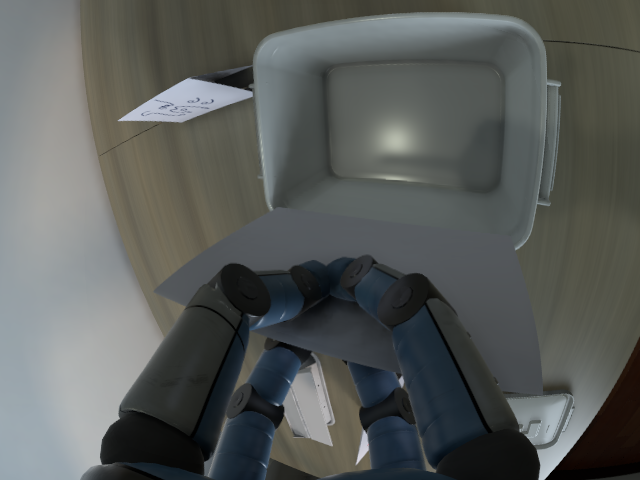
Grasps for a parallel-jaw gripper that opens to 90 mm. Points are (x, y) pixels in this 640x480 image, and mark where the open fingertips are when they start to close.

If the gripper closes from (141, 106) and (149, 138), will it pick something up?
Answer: No

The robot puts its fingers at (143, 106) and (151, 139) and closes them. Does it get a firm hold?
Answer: No

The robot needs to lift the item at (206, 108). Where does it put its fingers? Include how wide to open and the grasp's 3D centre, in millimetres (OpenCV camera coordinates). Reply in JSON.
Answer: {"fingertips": [[148, 92], [155, 126]], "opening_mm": 54, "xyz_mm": [-243, -189, 358]}

